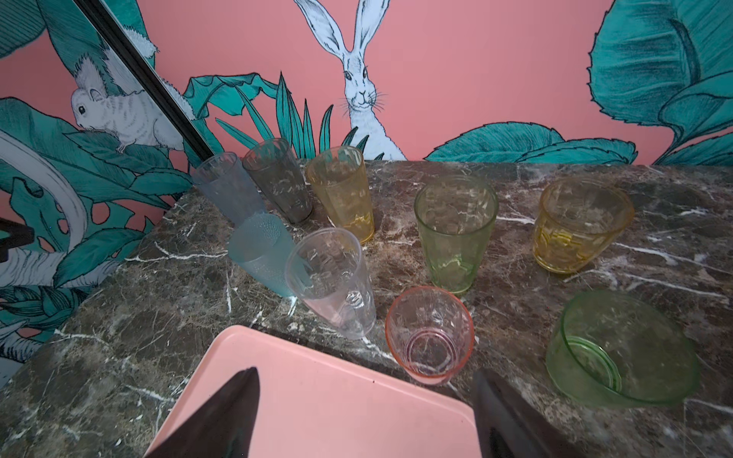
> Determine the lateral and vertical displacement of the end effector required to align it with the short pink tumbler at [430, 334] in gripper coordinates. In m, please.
The in-plane displacement from the gripper axis to the short pink tumbler at [430, 334] amounts to 0.089 meters right and 0.163 meters down.
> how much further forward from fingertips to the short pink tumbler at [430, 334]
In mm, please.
The approach depth from the fingertips to the short pink tumbler at [430, 334] is about 178 millimeters.
